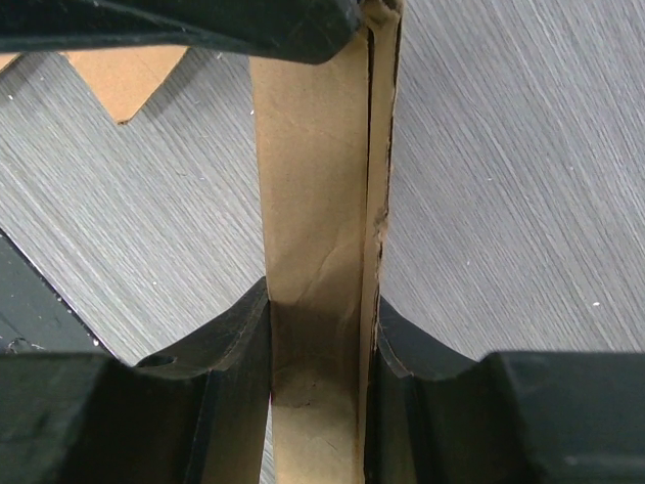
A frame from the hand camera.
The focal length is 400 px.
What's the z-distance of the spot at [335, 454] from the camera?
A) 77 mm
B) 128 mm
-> B)
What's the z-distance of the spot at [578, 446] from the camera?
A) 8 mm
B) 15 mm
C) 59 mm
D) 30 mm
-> D)
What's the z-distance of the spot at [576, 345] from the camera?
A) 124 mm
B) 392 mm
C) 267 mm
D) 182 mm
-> C)
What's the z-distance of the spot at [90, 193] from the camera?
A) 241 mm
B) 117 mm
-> A)
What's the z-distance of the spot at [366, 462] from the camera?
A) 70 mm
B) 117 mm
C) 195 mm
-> B)
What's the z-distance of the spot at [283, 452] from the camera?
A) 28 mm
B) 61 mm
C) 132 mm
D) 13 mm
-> C)
